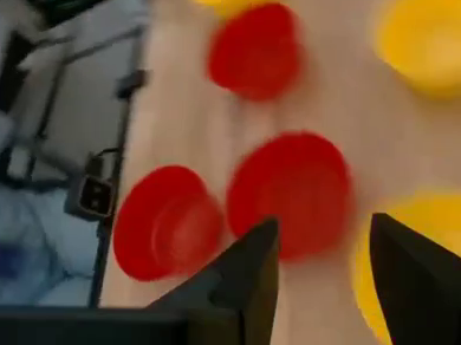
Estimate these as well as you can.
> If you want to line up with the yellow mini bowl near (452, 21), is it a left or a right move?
right
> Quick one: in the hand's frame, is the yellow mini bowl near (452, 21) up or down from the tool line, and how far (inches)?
up 2.2
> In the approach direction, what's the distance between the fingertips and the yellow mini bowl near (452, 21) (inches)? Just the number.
11.8
